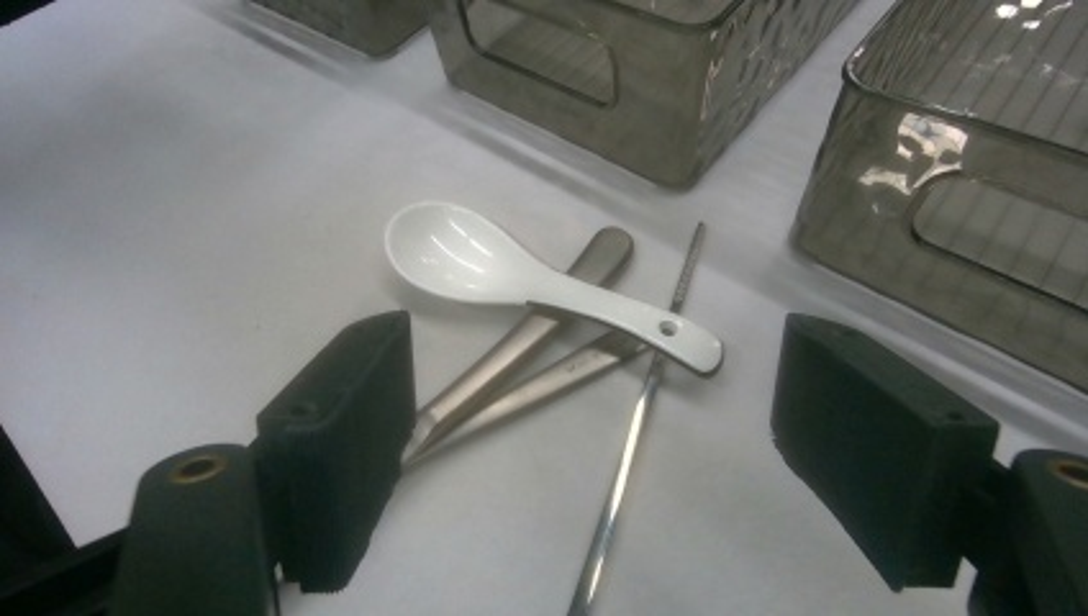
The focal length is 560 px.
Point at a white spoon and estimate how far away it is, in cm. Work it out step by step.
Pixel: (450, 250)
Endpoints: (386, 230), (717, 340)
Span in pixels = √((717 - 386)² + (340 - 230)²) = 349 px
Real span ≈ 13.1 cm
Distance = focal length · real span / span in pixels = 560 · 13.1 / 349 = 21.0 cm
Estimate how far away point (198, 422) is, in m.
0.21
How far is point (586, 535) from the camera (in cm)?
17.2
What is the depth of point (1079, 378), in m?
0.17
